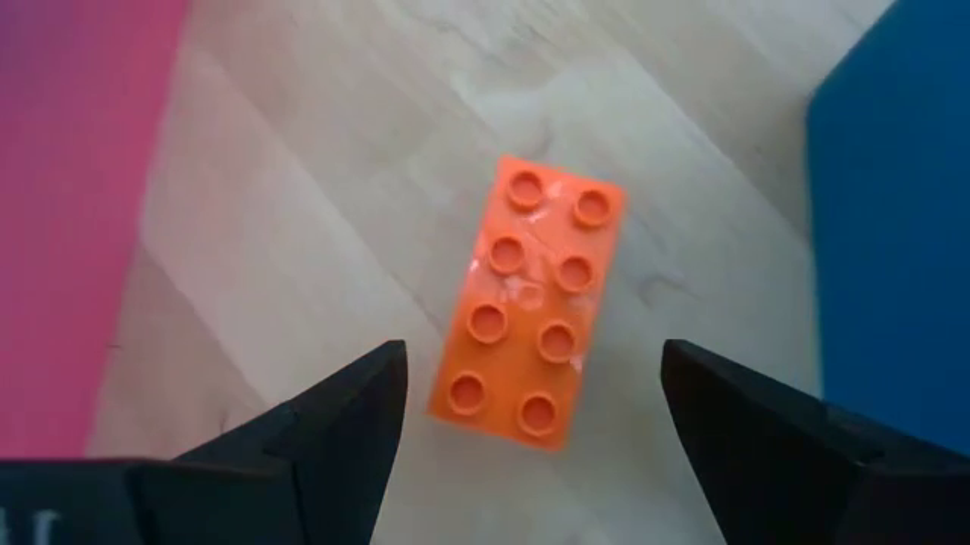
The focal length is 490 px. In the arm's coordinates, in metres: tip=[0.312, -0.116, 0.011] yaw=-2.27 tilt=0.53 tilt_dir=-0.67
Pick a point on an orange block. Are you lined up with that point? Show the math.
Orange block: pixel (529, 300)
Where the gripper would land: (535, 359)
Error right in the picture ≈ -0.001 m
Error up in the picture ≈ 0.012 m
Picture right, in the arm's axes = (cos(yaw), sin(yaw)) = (cos(-2.27), sin(-2.27)) = (-0.644, -0.765)
Picture up, in the arm's axes = (-sin(yaw), cos(yaw)) = (0.765, -0.644)
Move = error right × picture right + error up × picture up = -0.001 × (-0.644, -0.765) + 0.012 × (0.765, -0.644) = (0.010, -0.007) m
Goal = tip + move = (0.312, -0.116) + (0.010, -0.007) = (0.322, -0.123) m
Length of the move = √(0.010² + (-0.007)²) = 0.012 m
Lined up (within 0.02 m)? 0.012 < 0.02, so yes
